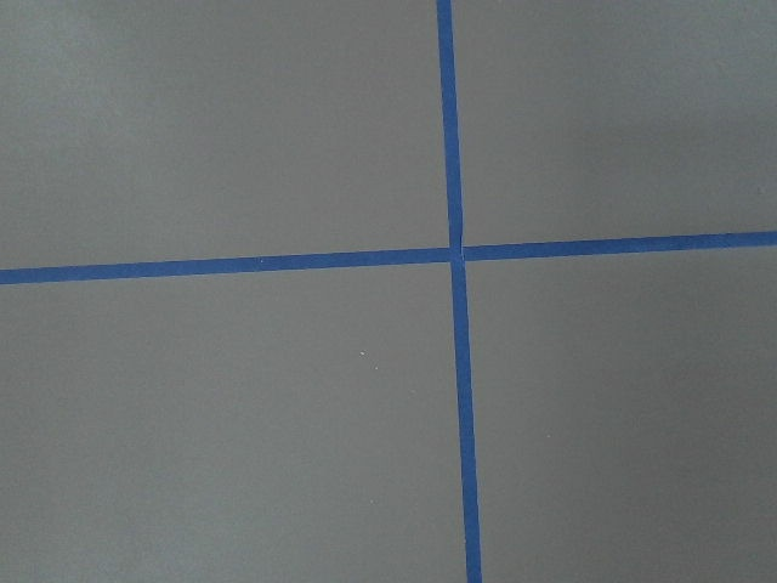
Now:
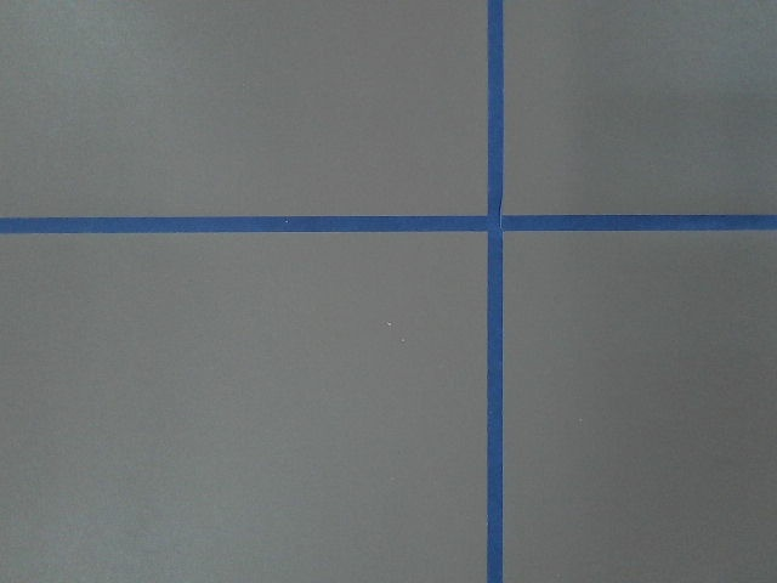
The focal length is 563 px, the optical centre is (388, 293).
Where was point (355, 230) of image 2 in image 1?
[326, 266]
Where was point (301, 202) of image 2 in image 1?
[275, 242]
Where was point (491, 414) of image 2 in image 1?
[462, 435]
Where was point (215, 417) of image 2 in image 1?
[201, 449]
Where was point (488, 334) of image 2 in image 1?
[456, 359]
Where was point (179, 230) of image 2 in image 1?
[161, 273]
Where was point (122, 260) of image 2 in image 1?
[109, 304]
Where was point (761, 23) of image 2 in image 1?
[696, 56]
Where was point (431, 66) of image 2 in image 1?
[390, 111]
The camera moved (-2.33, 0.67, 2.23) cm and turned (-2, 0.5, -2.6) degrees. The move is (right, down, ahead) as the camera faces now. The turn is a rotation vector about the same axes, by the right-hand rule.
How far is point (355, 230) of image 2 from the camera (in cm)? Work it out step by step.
Same point in image 1: (326, 266)
Lens distortion: small
Without the rotation = (326, 266) rotated by (2, -0.5, 2.6) degrees = (323, 243)
Disparity in x = 323 − 355 = -32 px
Pixels from centre = 323 − 388 = -65 px
Depth = (focal length × move right − pixels from centre × move ahead) / disparity = (563 × (-2.33) − (-65) × 2.23) / (-32) = (-1311.79 − (-144.95)) / (-32) = -1166.84 / (-32) = 36.5 cm
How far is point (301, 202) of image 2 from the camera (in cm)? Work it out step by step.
Same point in image 1: (275, 242)
Lens distortion: small
Without the rotation = (275, 242) rotated by (2, -0.5, 2.6) degrees = (272, 217)
Disparity in x = 272 − 301 = -29 px
Pixels from centre = 272 − 388 = -116 px
Depth = (focal length × move right − pixels from centre × move ahead) / disparity = (563 × (-2.33) − (-116) × 2.23) / (-29) = (-1311.79 − (-258.68)) / (-29) = -1053.11 / (-29) = 36.3 cm
